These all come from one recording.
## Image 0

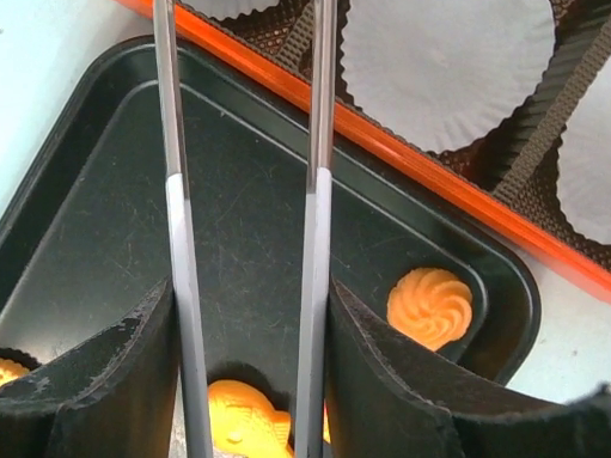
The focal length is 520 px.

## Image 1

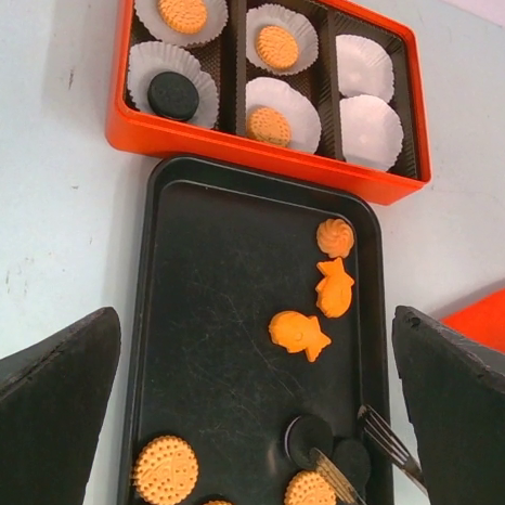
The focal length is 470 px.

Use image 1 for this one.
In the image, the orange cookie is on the left.
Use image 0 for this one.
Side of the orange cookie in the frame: right.
